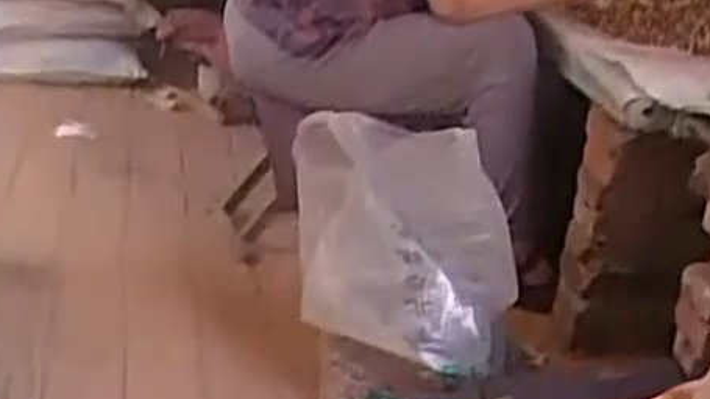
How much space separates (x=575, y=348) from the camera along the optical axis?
6.022 feet

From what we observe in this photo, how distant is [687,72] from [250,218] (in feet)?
2.85

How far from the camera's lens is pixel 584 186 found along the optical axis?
179.3cm

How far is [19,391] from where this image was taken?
1592 millimetres

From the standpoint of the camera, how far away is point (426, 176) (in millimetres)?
1453

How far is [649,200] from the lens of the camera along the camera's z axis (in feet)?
5.54

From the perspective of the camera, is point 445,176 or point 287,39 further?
point 287,39

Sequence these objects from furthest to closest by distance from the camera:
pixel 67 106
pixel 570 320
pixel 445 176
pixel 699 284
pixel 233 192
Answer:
pixel 67 106 → pixel 233 192 → pixel 570 320 → pixel 699 284 → pixel 445 176

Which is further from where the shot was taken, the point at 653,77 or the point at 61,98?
the point at 61,98

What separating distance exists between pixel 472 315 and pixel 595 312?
358mm

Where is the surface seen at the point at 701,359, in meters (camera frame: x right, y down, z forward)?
(0.496, 0.229, 1.562)

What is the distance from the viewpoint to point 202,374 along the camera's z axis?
5.590 feet

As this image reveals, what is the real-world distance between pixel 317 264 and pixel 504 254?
0.907ft

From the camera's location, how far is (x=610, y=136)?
1.72 metres

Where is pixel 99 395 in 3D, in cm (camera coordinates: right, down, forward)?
(-37.6, 28.8, 163.8)

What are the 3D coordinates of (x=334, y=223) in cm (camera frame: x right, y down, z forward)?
(-2.9, 3.5, 159.9)

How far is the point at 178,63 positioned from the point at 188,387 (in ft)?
4.25

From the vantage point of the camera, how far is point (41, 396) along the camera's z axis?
1616 mm

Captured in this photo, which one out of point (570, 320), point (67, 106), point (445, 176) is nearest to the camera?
point (445, 176)

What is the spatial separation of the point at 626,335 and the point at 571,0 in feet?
2.21

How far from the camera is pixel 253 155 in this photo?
240.0 cm

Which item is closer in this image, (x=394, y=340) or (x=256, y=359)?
(x=394, y=340)

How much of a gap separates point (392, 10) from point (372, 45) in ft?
0.24
